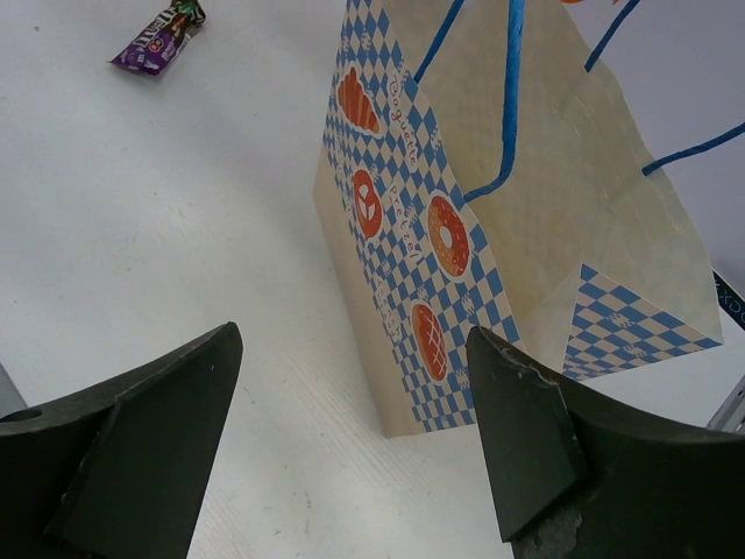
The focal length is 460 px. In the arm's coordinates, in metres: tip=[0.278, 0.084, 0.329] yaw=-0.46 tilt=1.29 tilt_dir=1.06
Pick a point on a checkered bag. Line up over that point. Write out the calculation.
Checkered bag: pixel (414, 259)
Spot straight below the gripper: (306, 427)
Offset right in the picture ≈ 0.055 m
Offset up in the picture ≈ 0.087 m
Picture right, in the arm's axes = (cos(yaw), sin(yaw)) = (cos(-0.46), sin(-0.46)) = (0.896, -0.444)
Picture up, in the arm's axes = (-sin(yaw), cos(yaw)) = (0.444, 0.896)
Move = offset right * picture right + offset up * picture up = 0.055 * (0.896, -0.444) + 0.087 * (0.444, 0.896) = (0.088, 0.054) m
New position = tip + move = (0.278, 0.084) + (0.088, 0.054) = (0.366, 0.138) m
Length of the move = sqrt(0.088^2 + 0.054^2) = 0.103 m
Lined up before moving (within 0.02 m)? 0.103 >= 0.02, so no
